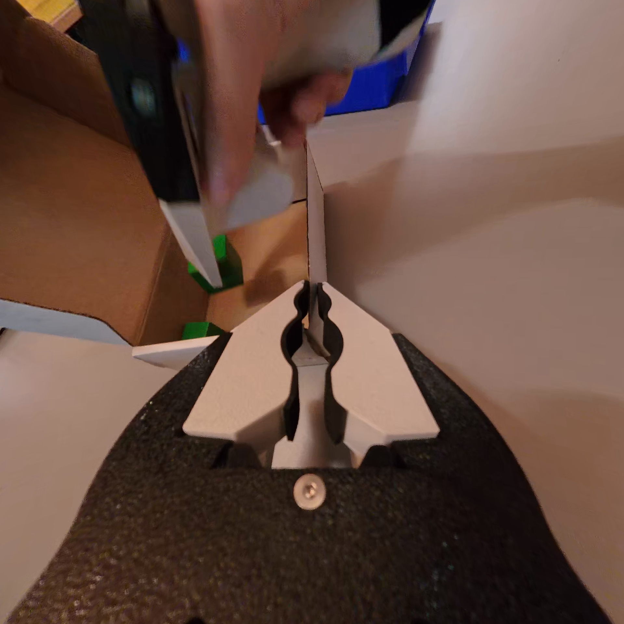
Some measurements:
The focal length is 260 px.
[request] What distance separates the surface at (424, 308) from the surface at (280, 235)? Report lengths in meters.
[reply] Approx. 0.130 m
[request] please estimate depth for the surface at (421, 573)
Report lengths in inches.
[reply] Approx. 1.6 in
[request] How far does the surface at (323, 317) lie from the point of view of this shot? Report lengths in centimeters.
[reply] Approx. 12.7 cm
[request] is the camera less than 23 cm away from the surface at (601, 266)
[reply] Yes
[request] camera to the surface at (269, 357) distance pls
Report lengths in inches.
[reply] Approx. 3.4 in
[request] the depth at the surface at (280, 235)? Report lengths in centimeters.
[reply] Approx. 22.2 cm
